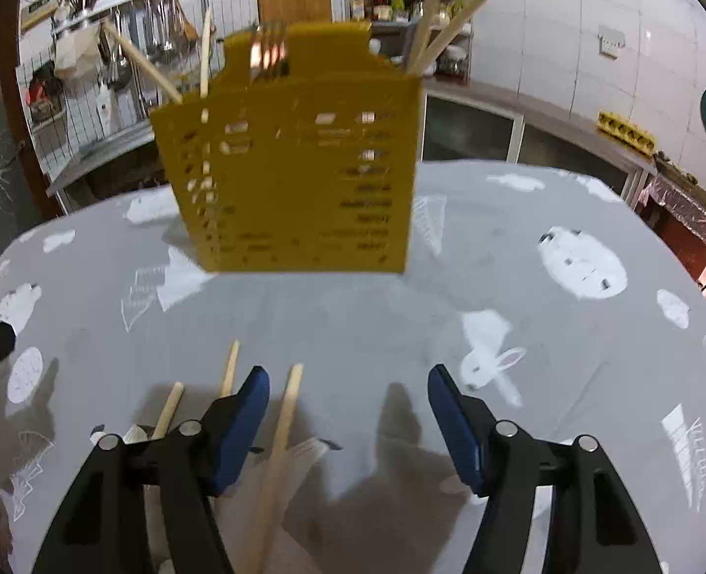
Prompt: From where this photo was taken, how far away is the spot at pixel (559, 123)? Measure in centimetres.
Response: 76.0

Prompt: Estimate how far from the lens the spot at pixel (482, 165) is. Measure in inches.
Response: 12.8

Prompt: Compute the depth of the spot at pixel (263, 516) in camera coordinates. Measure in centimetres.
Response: 9.7

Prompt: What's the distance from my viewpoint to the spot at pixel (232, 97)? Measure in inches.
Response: 4.7

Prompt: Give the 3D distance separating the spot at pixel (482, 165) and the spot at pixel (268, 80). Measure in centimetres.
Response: 26.6

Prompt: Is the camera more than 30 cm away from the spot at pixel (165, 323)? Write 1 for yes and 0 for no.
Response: 0

